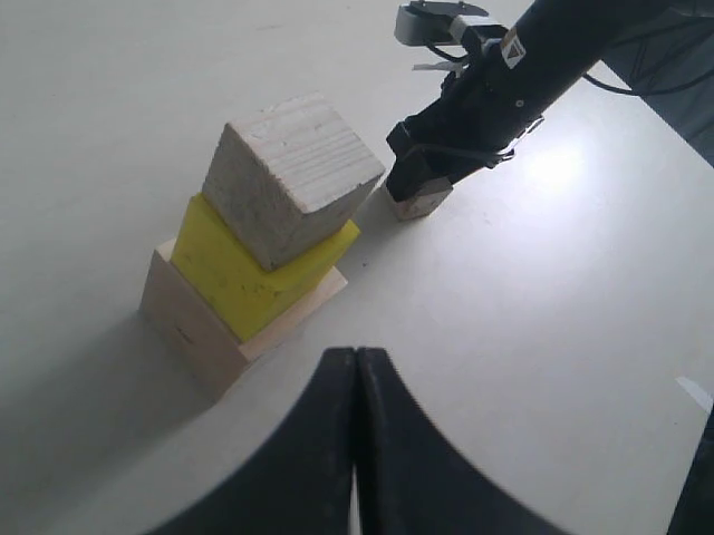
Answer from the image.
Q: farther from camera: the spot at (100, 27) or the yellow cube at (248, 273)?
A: The spot at (100, 27)
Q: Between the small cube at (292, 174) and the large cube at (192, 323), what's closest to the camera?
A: The small cube
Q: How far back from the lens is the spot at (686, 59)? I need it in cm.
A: Approximately 189.5 centimetres
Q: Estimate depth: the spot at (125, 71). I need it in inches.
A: Approximately 17.4 inches
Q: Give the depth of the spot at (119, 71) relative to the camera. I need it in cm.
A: Approximately 44.0 centimetres
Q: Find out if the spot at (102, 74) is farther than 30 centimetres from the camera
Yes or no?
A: Yes
